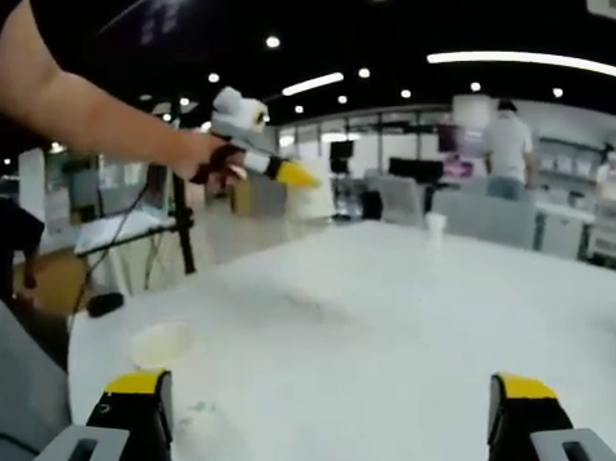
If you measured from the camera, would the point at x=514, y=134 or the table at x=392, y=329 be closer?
the table at x=392, y=329
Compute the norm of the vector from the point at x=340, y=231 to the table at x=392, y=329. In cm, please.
68.8 centimetres
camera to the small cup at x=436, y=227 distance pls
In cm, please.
88.5 centimetres
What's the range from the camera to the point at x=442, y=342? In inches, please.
14.0 inches
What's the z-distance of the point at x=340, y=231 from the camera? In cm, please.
107.7 centimetres
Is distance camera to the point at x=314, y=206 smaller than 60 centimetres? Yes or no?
yes
